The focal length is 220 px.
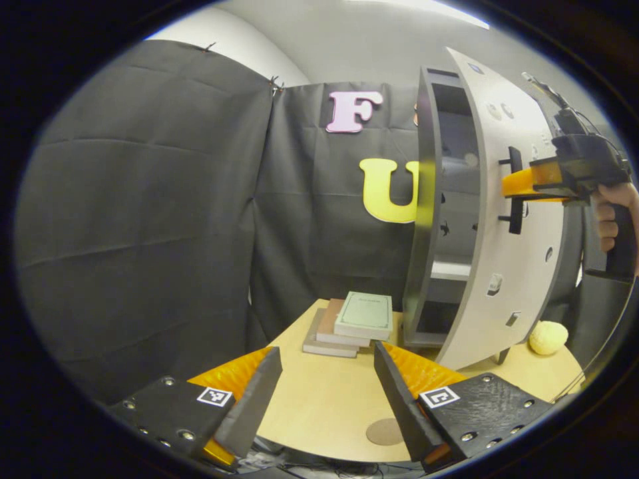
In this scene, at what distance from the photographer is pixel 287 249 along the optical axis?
105.5 cm

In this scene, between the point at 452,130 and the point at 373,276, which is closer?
the point at 452,130

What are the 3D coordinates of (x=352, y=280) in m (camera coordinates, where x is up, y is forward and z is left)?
(-0.222, 0.989, -0.157)

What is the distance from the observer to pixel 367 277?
37.99 inches

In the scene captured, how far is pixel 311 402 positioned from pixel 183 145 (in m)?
1.049

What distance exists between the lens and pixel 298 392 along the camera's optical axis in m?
0.408

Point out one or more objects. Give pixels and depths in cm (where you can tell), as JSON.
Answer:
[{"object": "grey cabinet", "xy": [428, 199]}, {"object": "wooden table", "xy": [316, 399], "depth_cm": 38.5}, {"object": "round brown coaster", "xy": [384, 431]}]

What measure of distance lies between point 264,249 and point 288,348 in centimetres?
59.2

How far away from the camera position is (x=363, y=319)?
24.31 inches

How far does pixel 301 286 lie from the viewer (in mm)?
1065

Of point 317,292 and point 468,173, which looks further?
point 317,292

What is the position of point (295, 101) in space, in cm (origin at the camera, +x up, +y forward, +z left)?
(93.0, 100.7, 15.3)

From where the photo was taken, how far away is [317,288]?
3.448ft

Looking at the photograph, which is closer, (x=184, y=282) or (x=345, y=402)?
(x=345, y=402)

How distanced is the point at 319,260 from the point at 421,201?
1.933 feet

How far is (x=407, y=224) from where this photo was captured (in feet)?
2.892

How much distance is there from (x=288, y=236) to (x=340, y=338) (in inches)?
24.48

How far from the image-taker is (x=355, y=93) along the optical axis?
0.926 meters
